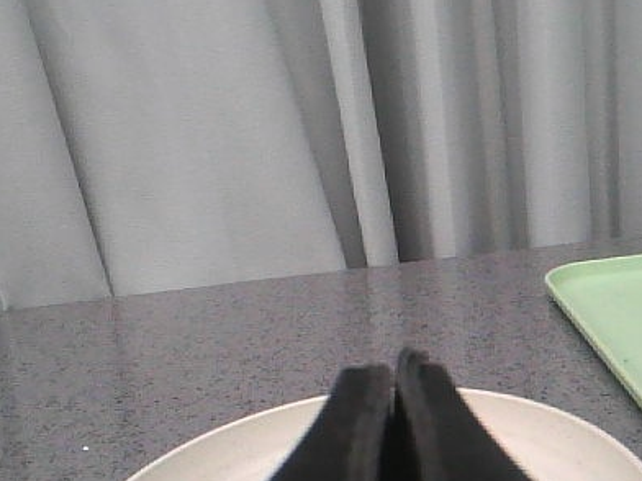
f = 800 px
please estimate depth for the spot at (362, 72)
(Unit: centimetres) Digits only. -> 61.8
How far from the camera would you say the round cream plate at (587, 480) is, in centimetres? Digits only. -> 29.3
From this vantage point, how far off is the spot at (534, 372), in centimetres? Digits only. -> 42.1
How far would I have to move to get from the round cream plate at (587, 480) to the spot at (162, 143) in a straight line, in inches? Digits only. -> 17.8
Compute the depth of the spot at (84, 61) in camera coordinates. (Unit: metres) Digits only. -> 0.633
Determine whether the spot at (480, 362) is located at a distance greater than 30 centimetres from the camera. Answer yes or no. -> Yes.
